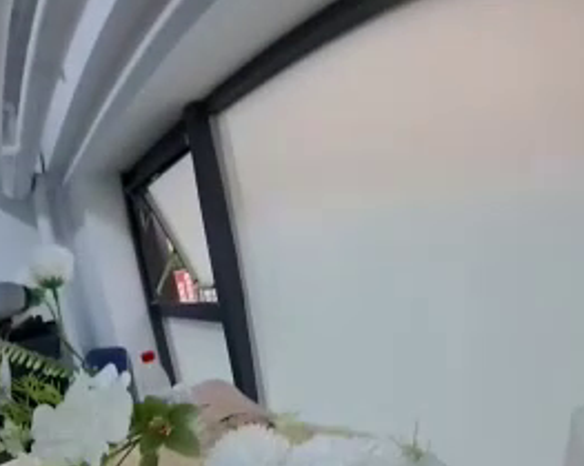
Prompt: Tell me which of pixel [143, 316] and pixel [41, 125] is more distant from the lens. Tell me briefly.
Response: Of the two, pixel [143, 316] and pixel [41, 125], the farther is pixel [143, 316].

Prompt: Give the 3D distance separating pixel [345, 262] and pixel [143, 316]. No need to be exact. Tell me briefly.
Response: The straight-line distance between pixel [345, 262] and pixel [143, 316] is 1.4m.

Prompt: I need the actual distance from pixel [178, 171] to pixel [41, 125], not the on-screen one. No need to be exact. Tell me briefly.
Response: The vector from pixel [178, 171] to pixel [41, 125] has a length of 0.7m.

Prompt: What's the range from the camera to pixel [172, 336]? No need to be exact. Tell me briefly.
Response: Pixel [172, 336] sits 1.9m from the camera.

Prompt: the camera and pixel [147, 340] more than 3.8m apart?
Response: no

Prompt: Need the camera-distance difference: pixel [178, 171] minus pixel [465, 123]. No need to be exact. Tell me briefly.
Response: Seen from the camera, pixel [178, 171] lies further off than pixel [465, 123] by about 0.8m.

